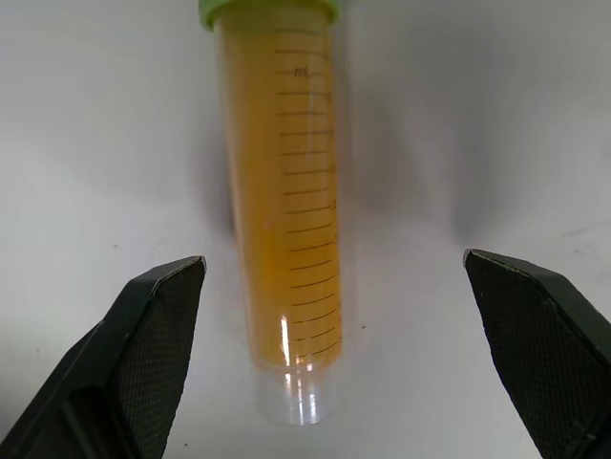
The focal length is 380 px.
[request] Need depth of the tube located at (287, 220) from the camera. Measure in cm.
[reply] 9.5 cm
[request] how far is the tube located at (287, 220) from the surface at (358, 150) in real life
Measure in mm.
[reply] 33 mm
